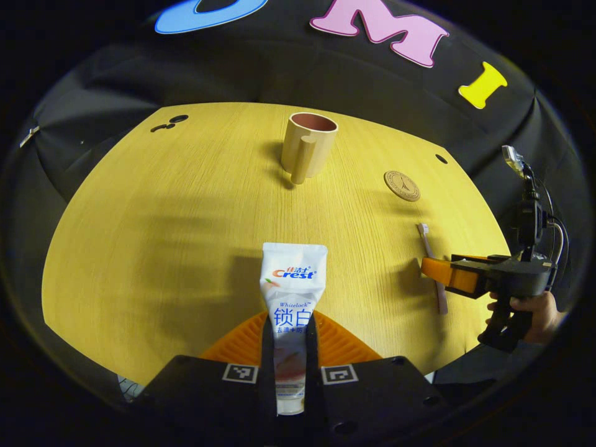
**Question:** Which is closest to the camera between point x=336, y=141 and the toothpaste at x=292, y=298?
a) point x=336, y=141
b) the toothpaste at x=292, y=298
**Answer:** b

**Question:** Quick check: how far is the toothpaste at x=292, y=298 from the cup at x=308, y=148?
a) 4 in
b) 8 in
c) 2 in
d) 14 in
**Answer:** b

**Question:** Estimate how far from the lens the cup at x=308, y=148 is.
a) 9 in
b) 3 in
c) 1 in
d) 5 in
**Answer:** a

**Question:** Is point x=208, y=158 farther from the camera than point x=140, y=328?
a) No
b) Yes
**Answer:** b

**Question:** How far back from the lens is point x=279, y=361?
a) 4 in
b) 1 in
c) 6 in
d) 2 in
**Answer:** a

